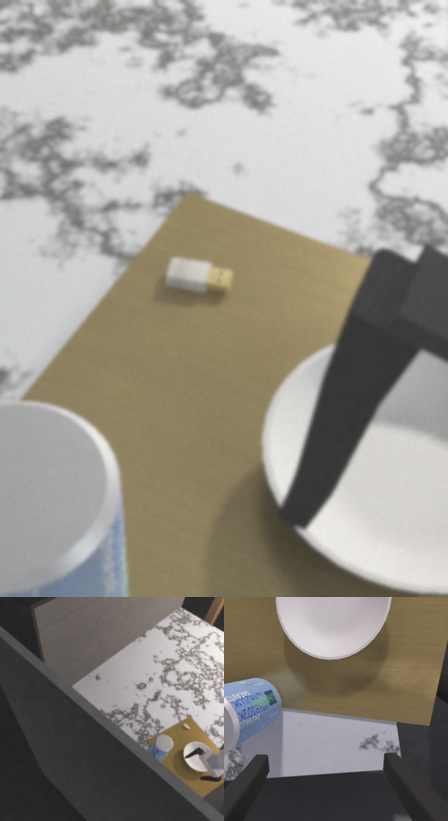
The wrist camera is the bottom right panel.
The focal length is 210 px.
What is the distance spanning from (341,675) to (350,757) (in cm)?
12.3

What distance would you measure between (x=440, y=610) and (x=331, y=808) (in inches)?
18.22

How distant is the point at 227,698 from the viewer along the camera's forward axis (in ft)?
0.696

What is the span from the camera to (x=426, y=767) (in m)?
1.110

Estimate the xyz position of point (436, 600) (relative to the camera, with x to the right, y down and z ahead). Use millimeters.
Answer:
(114, -122, 247)

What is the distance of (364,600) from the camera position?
0.841 feet

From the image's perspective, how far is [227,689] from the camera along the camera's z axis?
22.4 centimetres

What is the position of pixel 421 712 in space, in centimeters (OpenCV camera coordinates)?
(11.1, 0.5, 28.1)

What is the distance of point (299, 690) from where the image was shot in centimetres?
30.5

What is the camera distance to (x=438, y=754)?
1082mm

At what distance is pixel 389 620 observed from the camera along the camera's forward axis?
0.856 ft

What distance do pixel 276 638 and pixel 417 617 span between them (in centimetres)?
18.3

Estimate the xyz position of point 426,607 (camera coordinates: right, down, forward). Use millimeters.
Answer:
(104, -117, 251)

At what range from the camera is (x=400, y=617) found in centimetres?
25.8

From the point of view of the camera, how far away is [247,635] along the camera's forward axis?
0.299 metres

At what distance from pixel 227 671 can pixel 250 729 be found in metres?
0.134
